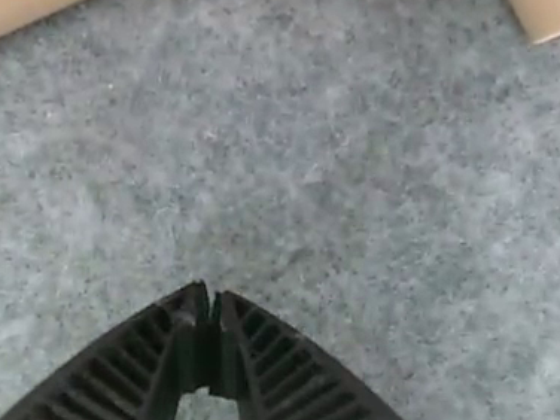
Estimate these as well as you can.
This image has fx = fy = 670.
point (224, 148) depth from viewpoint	5.9 in
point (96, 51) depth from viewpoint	6.0 in
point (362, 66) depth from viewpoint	6.1 in
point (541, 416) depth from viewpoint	5.8 in
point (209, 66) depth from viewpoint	6.0 in
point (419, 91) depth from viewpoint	6.1 in
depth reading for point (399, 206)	5.9 in
